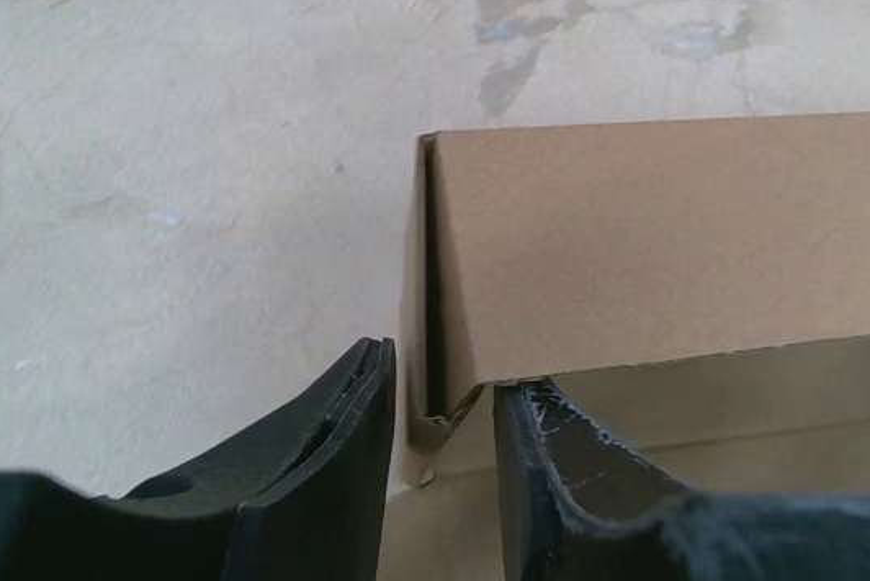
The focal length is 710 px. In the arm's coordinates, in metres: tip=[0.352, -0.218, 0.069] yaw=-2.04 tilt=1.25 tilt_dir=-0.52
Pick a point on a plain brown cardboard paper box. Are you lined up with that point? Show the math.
Plain brown cardboard paper box: at (623, 249)
Where the gripper would land if lowered straight down: (441, 354)
Gap right in the picture ≈ 0.028 m
Gap up in the picture ≈ 0.010 m
Picture right, in the arm's axes = (cos(yaw), sin(yaw)) = (cos(-2.04), sin(-2.04)) = (-0.452, -0.892)
Picture up, in the arm's axes = (-sin(yaw), cos(yaw)) = (0.892, -0.452)
Move = gap right * picture right + gap up * picture up = 0.028 * (-0.452, -0.892) + 0.010 * (0.892, -0.452) = (-0.004, -0.029) m
New position = tip + move = (0.352, -0.218) + (-0.004, -0.029) = (0.348, -0.247) m
Length of the move = sqrt((-0.004)^2 + (-0.029)^2) = 0.029 m
Lined up (within 0.02 m)? 0.029 >= 0.02, so no
